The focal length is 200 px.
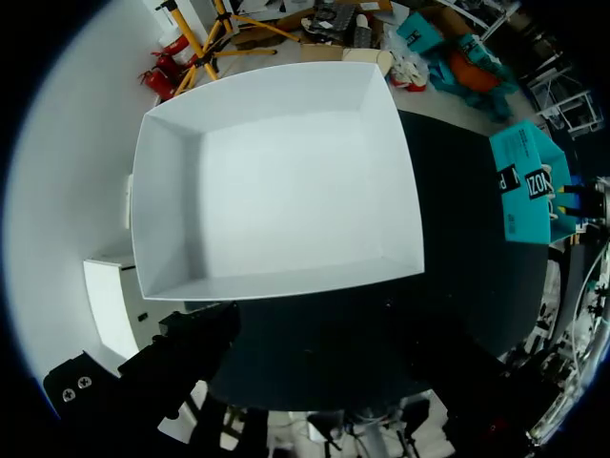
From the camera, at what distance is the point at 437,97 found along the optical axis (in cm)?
106.1

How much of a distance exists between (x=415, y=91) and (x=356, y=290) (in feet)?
4.939

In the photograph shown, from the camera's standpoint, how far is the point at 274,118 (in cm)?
33.9

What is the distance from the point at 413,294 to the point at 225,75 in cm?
165.6

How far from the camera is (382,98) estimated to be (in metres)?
0.224

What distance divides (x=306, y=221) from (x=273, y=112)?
21.6 cm

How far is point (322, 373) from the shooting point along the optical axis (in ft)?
1.142

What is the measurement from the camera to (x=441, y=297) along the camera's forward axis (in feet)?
1.138

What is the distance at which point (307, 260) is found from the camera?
34.4 centimetres

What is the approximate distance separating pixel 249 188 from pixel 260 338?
0.283m

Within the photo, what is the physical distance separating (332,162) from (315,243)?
146mm

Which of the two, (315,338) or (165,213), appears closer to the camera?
(165,213)

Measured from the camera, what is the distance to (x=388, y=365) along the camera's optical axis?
0.348m

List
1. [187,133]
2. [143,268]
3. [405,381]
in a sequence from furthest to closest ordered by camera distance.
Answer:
[405,381], [187,133], [143,268]

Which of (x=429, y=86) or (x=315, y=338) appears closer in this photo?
(x=315, y=338)

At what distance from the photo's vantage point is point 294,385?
349 mm

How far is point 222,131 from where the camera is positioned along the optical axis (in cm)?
33.9

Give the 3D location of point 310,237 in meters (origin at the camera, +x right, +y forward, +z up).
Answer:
(0.000, 0.343, -0.005)

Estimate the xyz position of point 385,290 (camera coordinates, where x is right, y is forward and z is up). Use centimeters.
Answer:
(14.0, 34.6, -10.5)

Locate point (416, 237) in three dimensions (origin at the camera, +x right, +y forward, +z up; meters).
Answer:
(0.124, 0.215, -0.004)

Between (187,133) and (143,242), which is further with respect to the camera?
(187,133)

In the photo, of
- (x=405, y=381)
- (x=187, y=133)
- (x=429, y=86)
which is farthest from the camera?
(x=429, y=86)

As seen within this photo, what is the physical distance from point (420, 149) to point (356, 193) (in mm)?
179
